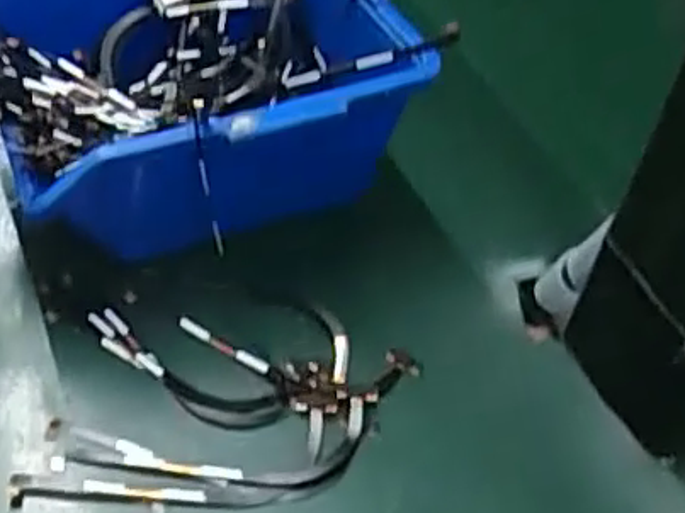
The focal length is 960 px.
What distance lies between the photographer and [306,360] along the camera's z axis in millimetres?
279

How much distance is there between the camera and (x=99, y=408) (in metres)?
0.26

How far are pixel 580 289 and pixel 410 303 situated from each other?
48mm

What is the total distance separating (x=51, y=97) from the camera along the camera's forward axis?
283mm

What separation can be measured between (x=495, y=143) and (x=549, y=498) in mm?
479

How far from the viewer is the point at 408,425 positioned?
27.1 centimetres

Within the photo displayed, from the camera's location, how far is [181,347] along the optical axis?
27.9 cm

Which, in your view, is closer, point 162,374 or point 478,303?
point 162,374

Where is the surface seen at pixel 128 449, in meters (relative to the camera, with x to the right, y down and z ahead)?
(-0.057, 0.051, 0.253)

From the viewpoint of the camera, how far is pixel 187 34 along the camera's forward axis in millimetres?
332

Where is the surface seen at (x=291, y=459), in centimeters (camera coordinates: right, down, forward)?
(-1.4, 5.3, 25.7)

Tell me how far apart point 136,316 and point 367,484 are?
0.08 metres

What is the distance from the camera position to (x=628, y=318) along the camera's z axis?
0.869ft

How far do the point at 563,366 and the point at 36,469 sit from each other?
5.88 inches

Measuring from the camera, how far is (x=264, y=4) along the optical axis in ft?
1.07

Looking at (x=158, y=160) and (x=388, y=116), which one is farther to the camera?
(x=388, y=116)

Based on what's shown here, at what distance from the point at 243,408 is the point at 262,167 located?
2.67 inches

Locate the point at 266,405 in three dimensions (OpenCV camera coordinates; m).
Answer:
(-0.022, 0.041, 0.267)

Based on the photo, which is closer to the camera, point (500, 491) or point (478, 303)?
point (500, 491)

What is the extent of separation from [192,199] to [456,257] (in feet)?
0.29

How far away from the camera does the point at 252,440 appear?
26.0cm
